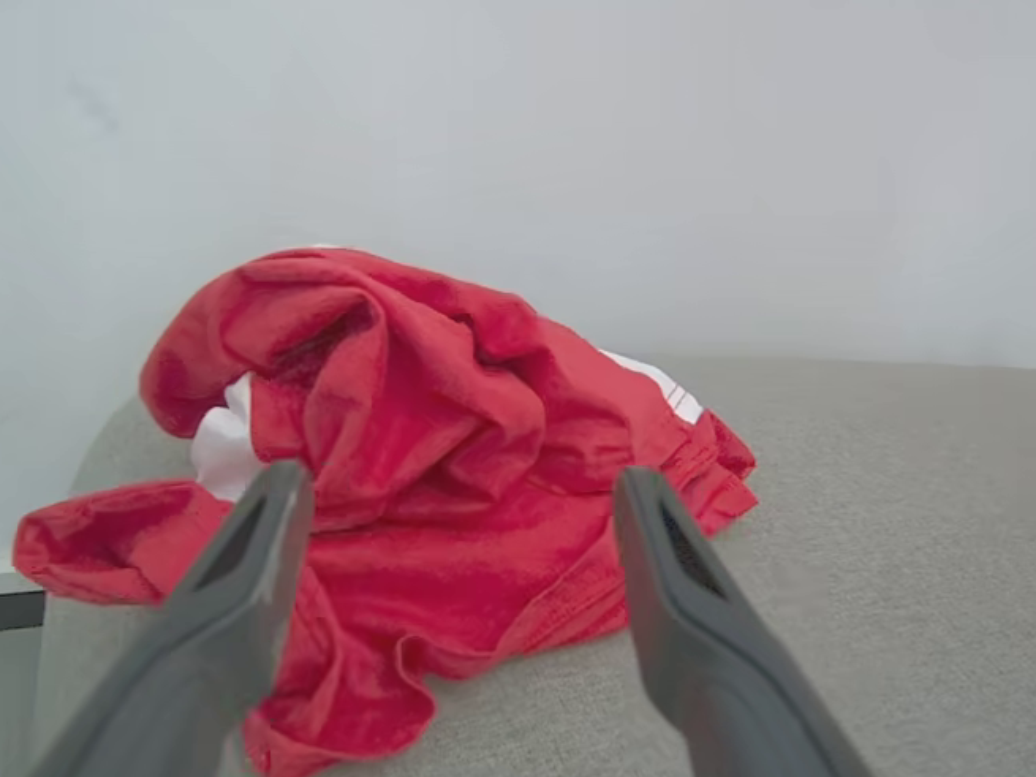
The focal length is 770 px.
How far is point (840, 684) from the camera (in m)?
0.27
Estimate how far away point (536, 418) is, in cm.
23.8
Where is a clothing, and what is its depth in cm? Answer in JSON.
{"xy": [378, 371], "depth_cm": 21.9}
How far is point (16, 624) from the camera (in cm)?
63.9
